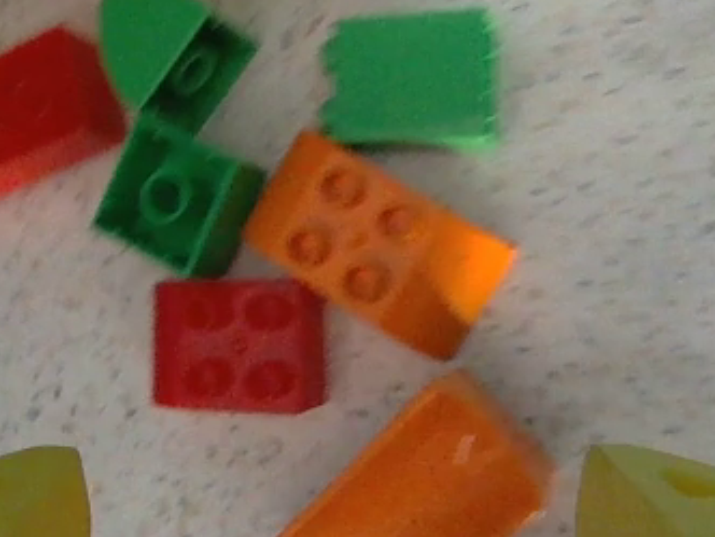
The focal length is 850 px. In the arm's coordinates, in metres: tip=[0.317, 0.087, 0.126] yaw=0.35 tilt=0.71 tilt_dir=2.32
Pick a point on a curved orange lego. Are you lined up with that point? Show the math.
Curved orange lego: at (412, 512)
Spot straight below the gripper: (462, 416)
Gap right in the image ~ -0.012 m
Gap up in the image ~ -0.021 m
Image right, in the arm's axes = (cos(yaw), sin(yaw)) = (cos(0.35), sin(0.35)) = (0.939, 0.343)
Image up, in the arm's axes = (-sin(yaw), cos(yaw)) = (-0.343, 0.939)
Move = gap right * image right + gap up * image up = -0.012 * (0.939, 0.343) + (-0.021) * (-0.343, 0.939) = (-0.004, -0.024) m
Target = tip + move = (0.317, 0.087) + (-0.004, -0.024) = (0.313, 0.063) m
Length of the move = sqrt((-0.004)**2 + (-0.024)**2) = 0.024 m
Lined up (within 0.02 m)? 0.024 >= 0.02, so no
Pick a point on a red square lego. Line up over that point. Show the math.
Red square lego: at (240, 346)
Spot straight below the gripper: (462, 416)
Gap right in the image ~ -0.055 m
Gap up in the image ~ 0.014 m
Image right, in the arm's axes = (cos(yaw), sin(yaw)) = (cos(0.35), sin(0.35)) = (0.939, 0.343)
Image up, in the arm's axes = (-sin(yaw), cos(yaw)) = (-0.343, 0.939)
Move = gap right * image right + gap up * image up = -0.055 * (0.939, 0.343) + 0.014 * (-0.343, 0.939) = (-0.056, -0.006) m
Target = tip + move = (0.317, 0.087) + (-0.056, -0.006) = (0.261, 0.081) m
Length of the move = sqrt((-0.056)**2 + (-0.006)**2) = 0.056 m
Lined up to begin with (within 0.02 m)? 0.056 >= 0.02, so no
